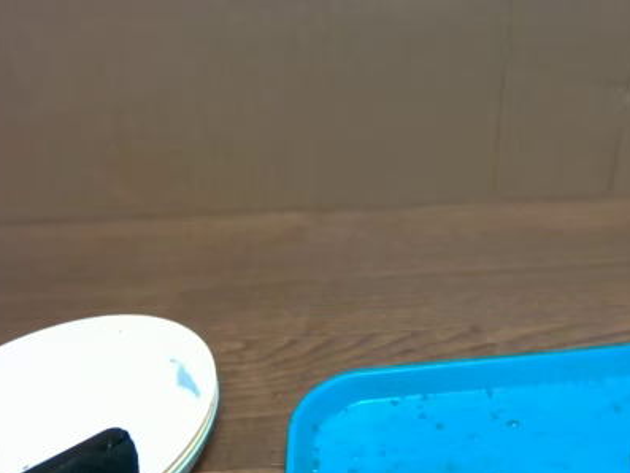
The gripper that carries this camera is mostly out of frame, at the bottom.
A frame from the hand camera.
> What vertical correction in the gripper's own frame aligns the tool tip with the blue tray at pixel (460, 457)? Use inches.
Shift 5.9in down.
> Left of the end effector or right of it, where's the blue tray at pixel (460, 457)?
My answer: right.
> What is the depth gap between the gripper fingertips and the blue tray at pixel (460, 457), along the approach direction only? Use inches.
5.7in along the approach axis.
